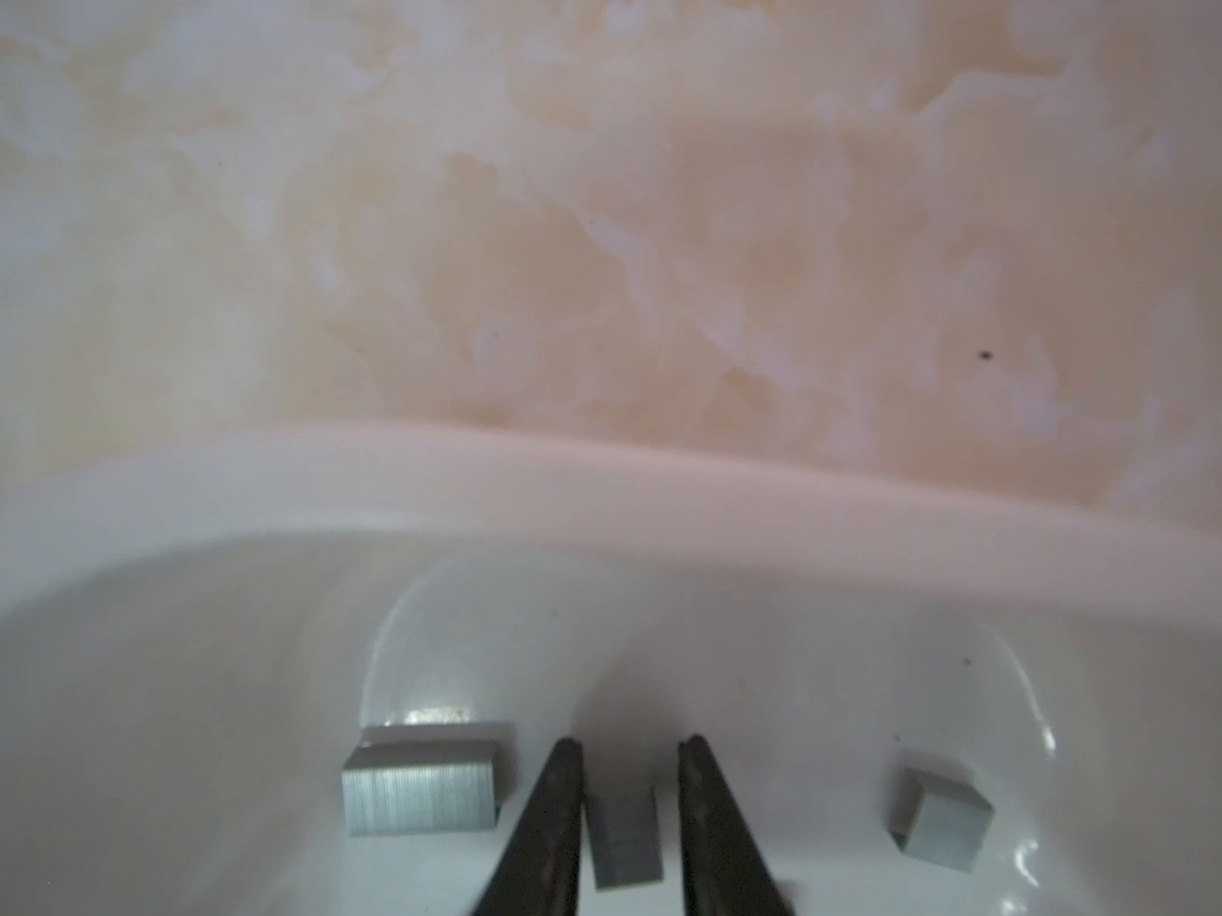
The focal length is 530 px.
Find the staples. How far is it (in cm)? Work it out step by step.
Pixel: (623, 843)
Endpoints: (618, 792), (630, 886)
Span in pixels = sqrt((630 - 618)^2 + (886 - 792)^2) = 95 px
True span: about 1.7 cm
Distance = focal length * true span / span in pixels = 530 * 1.7 / 95 = 9.5 cm
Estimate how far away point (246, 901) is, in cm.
10.0
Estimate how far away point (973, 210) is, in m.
0.09
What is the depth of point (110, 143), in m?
0.09
